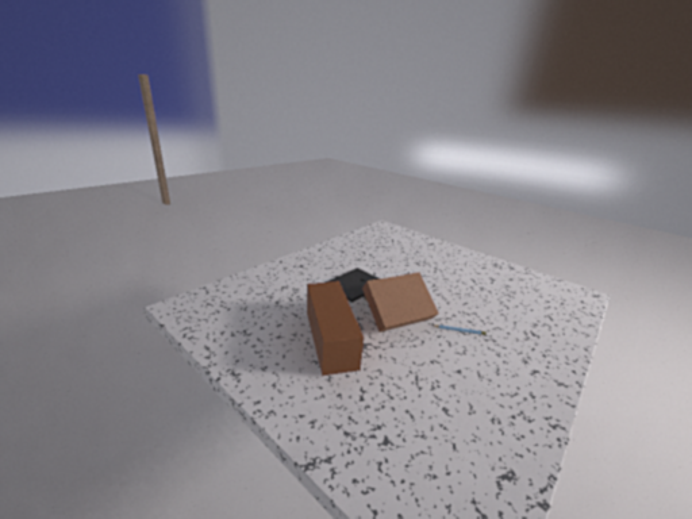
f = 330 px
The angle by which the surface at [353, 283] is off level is 1 degree.
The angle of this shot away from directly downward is 64 degrees.
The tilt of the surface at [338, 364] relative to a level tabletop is 90 degrees.
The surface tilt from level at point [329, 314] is 0 degrees.
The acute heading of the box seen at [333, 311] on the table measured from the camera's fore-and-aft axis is 16 degrees.
